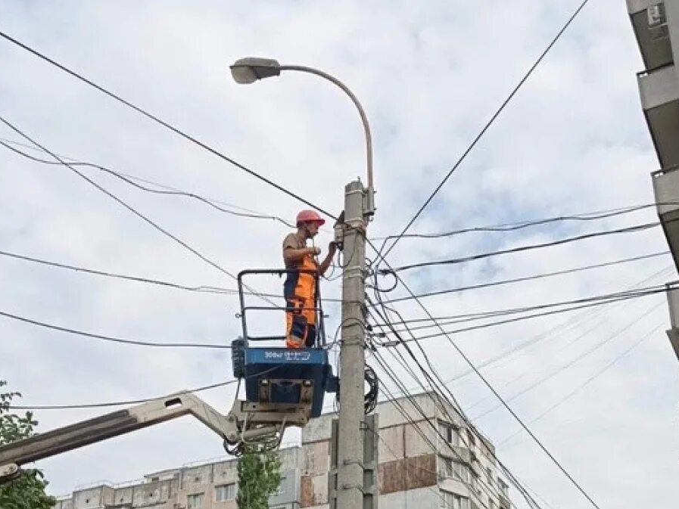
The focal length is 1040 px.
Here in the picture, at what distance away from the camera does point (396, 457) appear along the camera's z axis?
5415 cm

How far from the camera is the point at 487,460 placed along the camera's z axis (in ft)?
197

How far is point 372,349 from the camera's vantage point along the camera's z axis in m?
10.6

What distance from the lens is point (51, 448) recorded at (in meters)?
11.5

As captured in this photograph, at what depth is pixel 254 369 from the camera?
10574mm

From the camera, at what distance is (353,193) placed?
421 inches

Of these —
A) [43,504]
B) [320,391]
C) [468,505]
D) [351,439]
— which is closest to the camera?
[351,439]

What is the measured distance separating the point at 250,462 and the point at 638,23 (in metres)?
13.7

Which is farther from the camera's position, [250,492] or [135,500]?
[135,500]

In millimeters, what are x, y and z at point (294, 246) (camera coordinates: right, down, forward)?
(-490, -90, 11257)

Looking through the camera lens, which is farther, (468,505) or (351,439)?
(468,505)

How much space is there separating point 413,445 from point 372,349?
44413 millimetres

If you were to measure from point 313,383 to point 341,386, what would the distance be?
127cm

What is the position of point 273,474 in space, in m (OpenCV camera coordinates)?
(-0.78, 2.62, 12.41)

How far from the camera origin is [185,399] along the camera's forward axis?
11.8 m

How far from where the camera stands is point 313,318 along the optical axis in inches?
430

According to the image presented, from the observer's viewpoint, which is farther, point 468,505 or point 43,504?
point 468,505

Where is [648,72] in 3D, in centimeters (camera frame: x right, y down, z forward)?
(614, -361, 2048)

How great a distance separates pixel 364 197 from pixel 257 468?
3.56 metres

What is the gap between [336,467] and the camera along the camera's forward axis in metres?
9.06

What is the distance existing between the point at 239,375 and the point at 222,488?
163 feet

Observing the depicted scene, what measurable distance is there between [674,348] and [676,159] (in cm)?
492

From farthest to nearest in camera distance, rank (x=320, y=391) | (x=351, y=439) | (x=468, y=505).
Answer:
(x=468, y=505) → (x=320, y=391) → (x=351, y=439)
